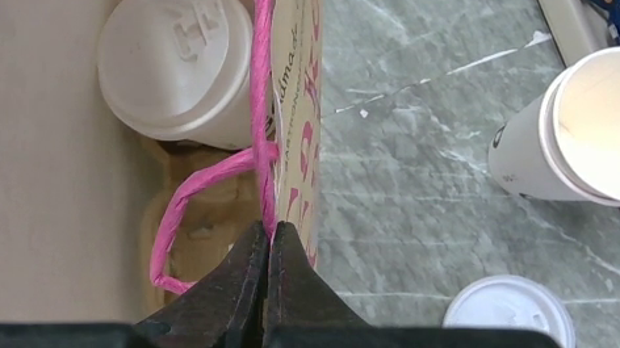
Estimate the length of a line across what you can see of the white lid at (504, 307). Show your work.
True span ≈ 8.2 cm
Edges: (458, 295), (571, 324)
Span in pixels = √((571 − 458)² + (324 − 295)²) = 117 px
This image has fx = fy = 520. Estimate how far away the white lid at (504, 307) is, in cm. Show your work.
Distance from the camera = focal length × true span ÷ span in pixels = 520 × 8.2 ÷ 117 = 36.4 cm
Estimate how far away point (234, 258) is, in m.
0.11
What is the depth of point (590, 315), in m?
0.39
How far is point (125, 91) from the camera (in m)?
0.27
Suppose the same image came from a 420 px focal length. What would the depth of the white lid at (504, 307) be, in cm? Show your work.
Distance from the camera = focal length × true span ÷ span in pixels = 420 × 8.2 ÷ 117 = 29.4 cm
